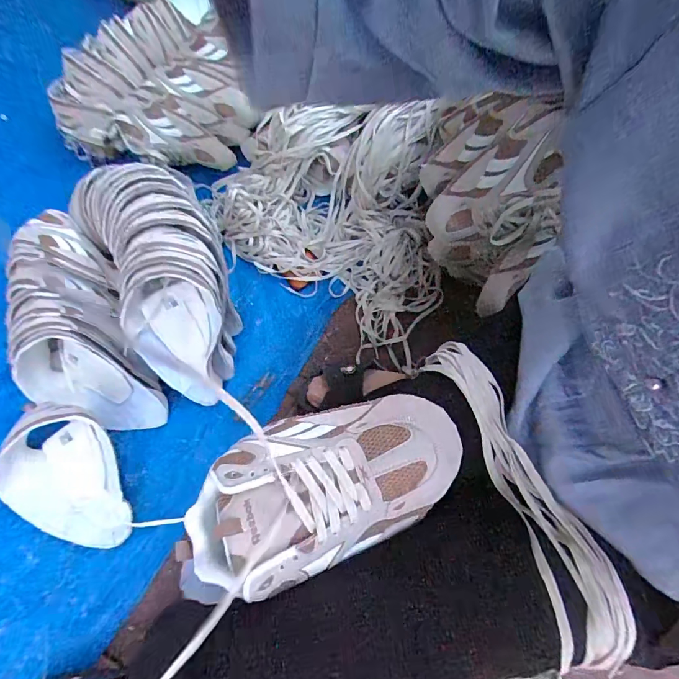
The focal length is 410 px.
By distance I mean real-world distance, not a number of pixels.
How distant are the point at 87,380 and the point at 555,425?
714mm

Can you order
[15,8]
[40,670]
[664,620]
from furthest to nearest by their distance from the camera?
[15,8] > [40,670] > [664,620]

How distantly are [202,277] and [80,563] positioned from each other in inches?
18.74

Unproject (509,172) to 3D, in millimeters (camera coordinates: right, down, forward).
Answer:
(215, -211, 517)

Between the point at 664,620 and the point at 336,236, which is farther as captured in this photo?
the point at 336,236

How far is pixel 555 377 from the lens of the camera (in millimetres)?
352

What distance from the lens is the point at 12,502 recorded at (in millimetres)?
631

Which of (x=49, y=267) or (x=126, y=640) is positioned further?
(x=49, y=267)

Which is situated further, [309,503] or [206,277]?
[206,277]

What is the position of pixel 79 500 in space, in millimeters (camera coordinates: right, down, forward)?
(-409, 253, 643)

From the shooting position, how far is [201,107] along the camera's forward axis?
2.645 ft

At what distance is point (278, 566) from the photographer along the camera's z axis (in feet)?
1.035

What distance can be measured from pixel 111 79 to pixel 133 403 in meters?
0.650

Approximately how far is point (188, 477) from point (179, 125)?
65.9 centimetres

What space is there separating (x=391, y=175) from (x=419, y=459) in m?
0.607

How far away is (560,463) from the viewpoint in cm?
34.0

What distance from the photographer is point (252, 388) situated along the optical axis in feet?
2.409

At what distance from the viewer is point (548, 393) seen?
35.3cm

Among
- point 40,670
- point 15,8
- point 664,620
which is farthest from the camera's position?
point 15,8

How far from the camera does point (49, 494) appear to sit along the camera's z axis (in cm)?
64.3

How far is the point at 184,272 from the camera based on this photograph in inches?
24.08

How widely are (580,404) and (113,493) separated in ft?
2.201

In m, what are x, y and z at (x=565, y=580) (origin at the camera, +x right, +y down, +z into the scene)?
(0.181, 0.193, 0.328)
